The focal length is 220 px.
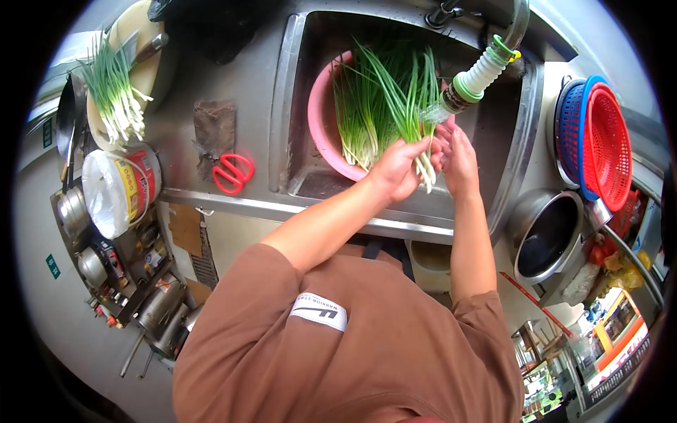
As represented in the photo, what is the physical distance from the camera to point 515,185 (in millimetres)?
425

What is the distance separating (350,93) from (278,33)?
22.3 centimetres

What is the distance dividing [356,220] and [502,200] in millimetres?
403

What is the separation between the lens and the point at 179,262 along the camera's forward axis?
5.434 feet

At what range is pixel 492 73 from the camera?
0.158 meters

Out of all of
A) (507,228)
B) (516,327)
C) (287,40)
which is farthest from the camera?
(516,327)

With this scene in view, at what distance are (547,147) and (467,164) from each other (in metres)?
0.361

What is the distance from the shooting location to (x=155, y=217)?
4.378 feet

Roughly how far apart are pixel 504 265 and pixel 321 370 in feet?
2.083

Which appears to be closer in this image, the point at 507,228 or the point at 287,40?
the point at 287,40

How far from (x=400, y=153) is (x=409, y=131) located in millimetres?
49

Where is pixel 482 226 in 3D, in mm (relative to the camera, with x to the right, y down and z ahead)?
(248, 17, 339)

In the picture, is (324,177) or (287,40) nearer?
(287,40)

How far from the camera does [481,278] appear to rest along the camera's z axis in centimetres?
32.9

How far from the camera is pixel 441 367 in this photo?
0.177 m

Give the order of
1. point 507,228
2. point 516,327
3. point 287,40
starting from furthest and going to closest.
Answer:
1. point 516,327
2. point 507,228
3. point 287,40

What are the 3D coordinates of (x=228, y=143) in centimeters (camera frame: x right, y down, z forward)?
(-24.3, -15.4, 38.9)

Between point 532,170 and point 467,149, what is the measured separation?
0.987ft

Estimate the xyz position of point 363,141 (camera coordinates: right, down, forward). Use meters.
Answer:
(0.045, -0.190, 0.524)

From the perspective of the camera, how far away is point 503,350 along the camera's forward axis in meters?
0.183

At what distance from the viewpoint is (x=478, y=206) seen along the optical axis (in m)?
0.337

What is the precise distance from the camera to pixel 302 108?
1.590ft
